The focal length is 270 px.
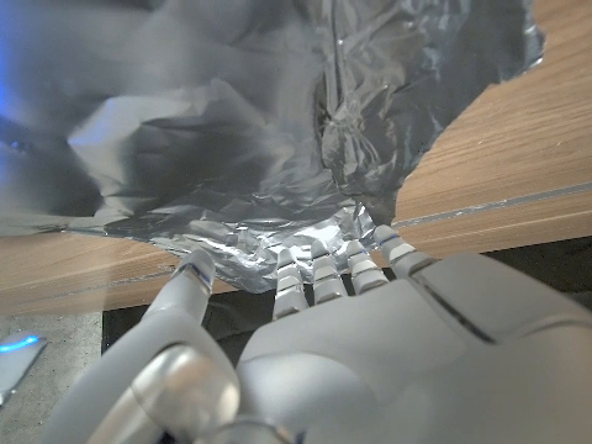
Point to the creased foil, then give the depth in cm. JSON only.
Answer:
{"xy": [273, 147], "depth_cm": 11.8}

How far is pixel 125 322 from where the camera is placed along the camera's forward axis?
30.12 inches

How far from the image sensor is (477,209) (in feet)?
0.865

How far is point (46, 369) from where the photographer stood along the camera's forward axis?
706 mm

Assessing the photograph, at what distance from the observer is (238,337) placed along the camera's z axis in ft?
1.977

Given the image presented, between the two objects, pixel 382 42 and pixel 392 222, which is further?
pixel 392 222

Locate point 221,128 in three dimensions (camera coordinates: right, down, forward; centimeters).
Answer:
(-2.8, -3.2, 10.2)

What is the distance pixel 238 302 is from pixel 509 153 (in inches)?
22.24

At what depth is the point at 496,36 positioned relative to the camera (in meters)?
0.092

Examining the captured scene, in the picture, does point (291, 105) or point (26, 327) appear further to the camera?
point (26, 327)

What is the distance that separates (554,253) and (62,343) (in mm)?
1150

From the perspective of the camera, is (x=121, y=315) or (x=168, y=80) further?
(x=121, y=315)

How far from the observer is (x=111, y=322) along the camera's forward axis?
79.3 cm

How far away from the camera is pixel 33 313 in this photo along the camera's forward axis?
26.24 inches

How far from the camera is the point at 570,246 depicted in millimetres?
454

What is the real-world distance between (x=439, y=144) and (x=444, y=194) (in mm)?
80

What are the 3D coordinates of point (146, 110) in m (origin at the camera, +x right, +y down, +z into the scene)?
(-0.048, -0.033, 0.089)

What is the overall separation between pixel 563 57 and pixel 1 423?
1050mm
